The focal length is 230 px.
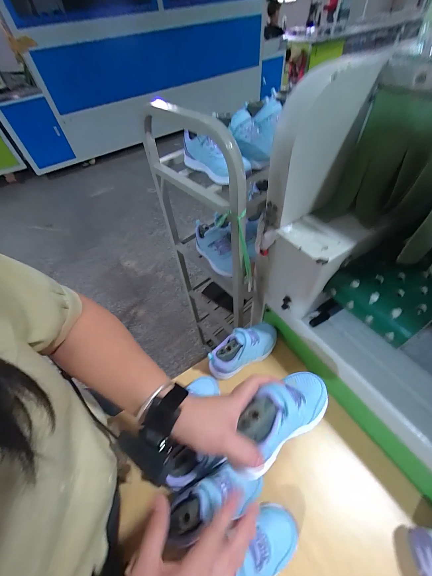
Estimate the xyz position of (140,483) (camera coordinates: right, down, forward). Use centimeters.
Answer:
(-14.1, 36.6, 43.8)

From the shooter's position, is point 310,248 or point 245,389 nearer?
point 245,389

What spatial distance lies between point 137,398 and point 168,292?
1433mm

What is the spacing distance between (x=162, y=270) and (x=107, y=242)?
2.225 feet

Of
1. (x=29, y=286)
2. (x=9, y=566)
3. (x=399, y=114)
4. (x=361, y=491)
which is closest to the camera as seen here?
(x=9, y=566)

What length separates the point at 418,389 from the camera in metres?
0.372

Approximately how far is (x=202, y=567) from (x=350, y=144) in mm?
567

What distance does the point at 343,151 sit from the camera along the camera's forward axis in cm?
36.9

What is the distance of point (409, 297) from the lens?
1.193ft

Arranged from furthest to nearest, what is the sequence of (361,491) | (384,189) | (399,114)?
(361,491), (384,189), (399,114)

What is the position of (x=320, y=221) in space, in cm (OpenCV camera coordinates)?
(19.0, -12.0, 42.2)

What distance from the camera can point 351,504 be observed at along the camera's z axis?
0.402m

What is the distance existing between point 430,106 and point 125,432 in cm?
55.2

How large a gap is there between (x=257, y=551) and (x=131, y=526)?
8.57 inches

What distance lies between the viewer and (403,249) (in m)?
0.377

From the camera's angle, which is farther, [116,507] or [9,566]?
[116,507]

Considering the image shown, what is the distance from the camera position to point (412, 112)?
0.992 ft

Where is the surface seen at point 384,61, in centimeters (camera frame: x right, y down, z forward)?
(21.2, -28.5, 29.3)

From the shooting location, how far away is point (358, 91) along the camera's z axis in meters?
0.310

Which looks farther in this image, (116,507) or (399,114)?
(116,507)

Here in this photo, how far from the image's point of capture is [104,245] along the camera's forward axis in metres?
2.120

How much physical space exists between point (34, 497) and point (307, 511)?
0.432 m

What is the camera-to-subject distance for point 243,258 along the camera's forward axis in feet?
1.591
